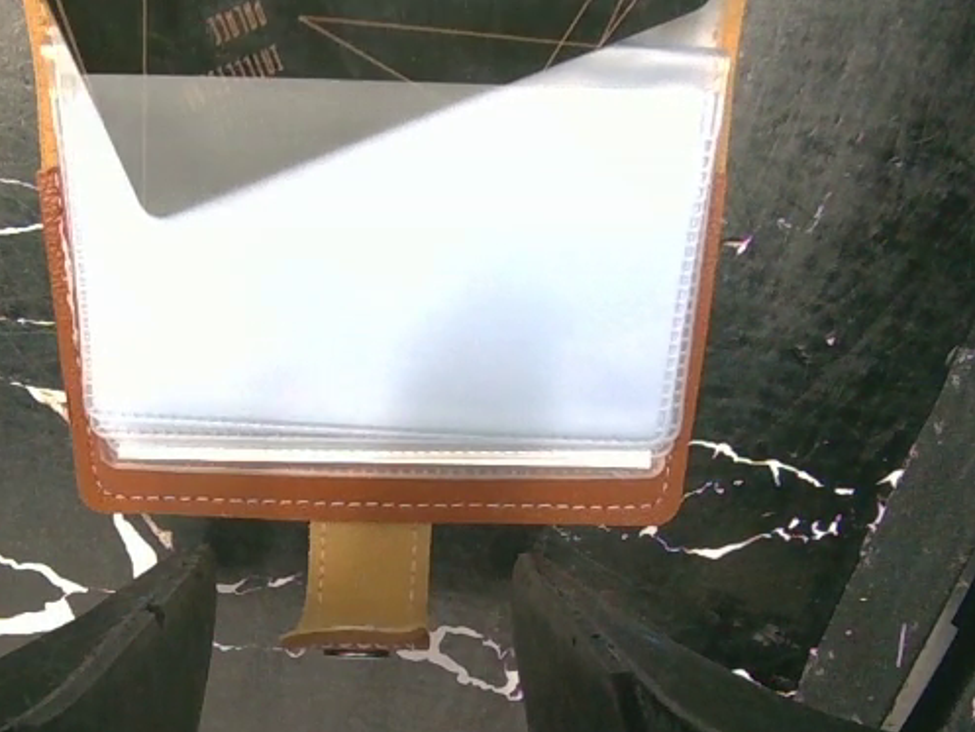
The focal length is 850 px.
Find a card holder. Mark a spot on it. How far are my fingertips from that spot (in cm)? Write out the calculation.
Where the fingertips would meet: pixel (357, 572), depth ≈ 14.9 cm
Card holder: pixel (418, 285), depth ≈ 12.7 cm
Ahead = object depth - fingertip depth = 12.7 - 14.9 = -2.2 cm
Right of the fingertips ≈ 1.0 cm
Down from the fingertips ≈ -4.5 cm
Distance = √(ahead² + right² + down²) = √((-2.2)² + 1.0² + (-4.5)²) = 5.1 cm
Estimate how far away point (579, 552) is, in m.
0.154
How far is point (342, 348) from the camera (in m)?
0.130
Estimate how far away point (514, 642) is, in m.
0.160
